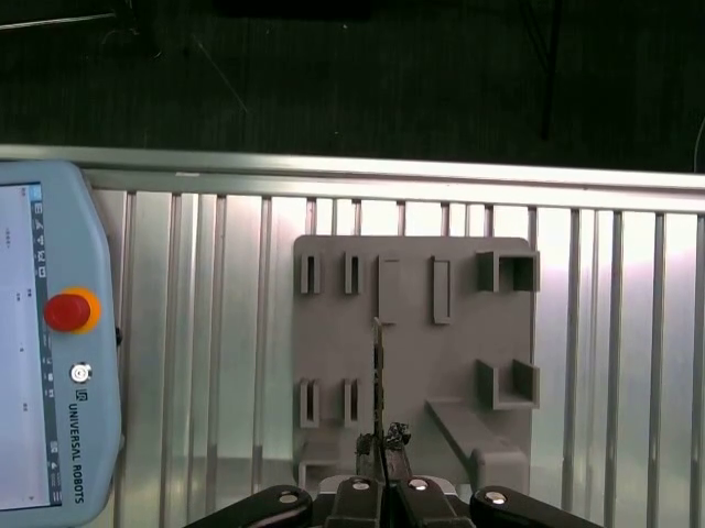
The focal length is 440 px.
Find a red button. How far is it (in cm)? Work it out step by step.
Position in the image: (67, 310)
Edges: (67, 294), (67, 331)
Apparent size = 331 - 294 = 37 px
Actual size ≈ 2.8 cm
Depth = focal length * actual size / apparent size = 440 * 2.8 / 37 = 33.3 cm
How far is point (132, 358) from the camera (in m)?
0.376
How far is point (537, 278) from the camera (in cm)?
34.4
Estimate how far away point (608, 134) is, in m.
1.169
